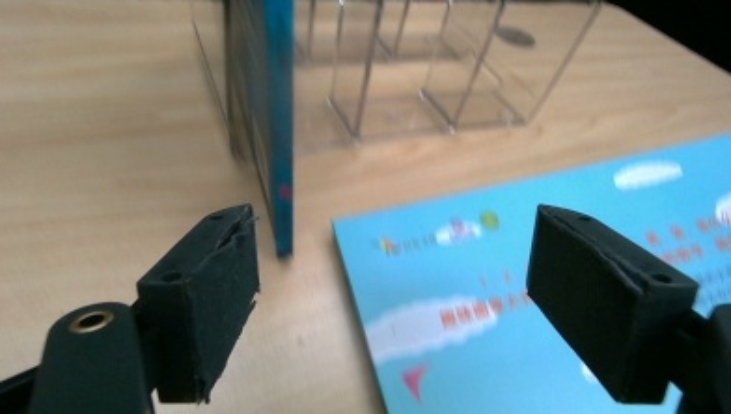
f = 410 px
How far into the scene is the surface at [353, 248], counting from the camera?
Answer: 0.200 metres
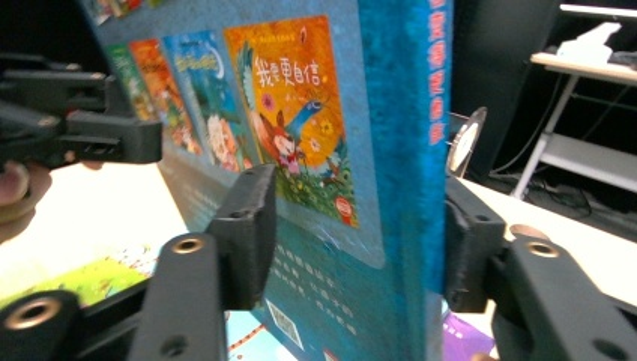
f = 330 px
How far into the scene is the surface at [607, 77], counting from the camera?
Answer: 1.098 metres
